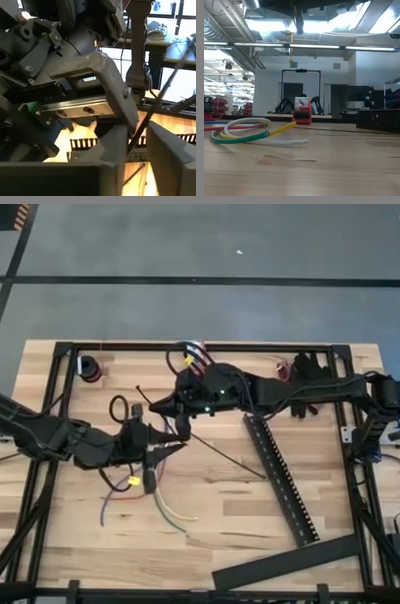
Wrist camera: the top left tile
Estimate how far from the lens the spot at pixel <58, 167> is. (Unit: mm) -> 36 millimetres.
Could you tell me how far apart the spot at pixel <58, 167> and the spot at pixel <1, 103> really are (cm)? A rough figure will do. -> 9 centimetres.
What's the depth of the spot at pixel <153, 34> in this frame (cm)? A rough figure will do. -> 107 centimetres.
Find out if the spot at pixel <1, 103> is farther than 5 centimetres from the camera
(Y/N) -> Y.
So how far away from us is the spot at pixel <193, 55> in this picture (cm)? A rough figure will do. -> 104 centimetres.
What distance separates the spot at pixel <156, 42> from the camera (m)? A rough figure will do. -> 0.98 metres.
